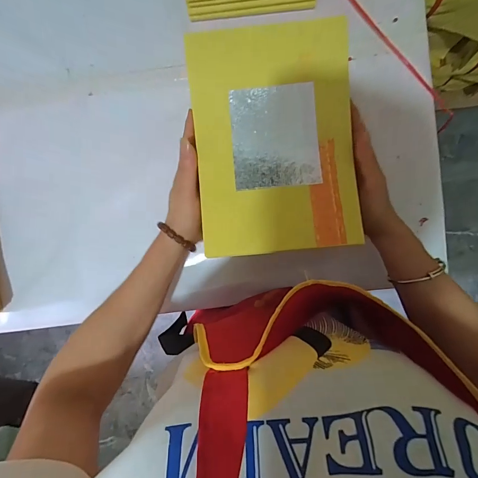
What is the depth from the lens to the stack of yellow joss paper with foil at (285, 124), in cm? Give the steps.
Opposite edges: (265, 24), (286, 251)
Physical span parallel to the image plane: about 23.0 cm
Apparent span = sqrt((286 - 265)^2 + (251 - 24)^2) = 228 px
Focal length: about 320 px
Distance = focal length * physical span / apparent span = 320 * 23.0 / 228 = 32.3 cm
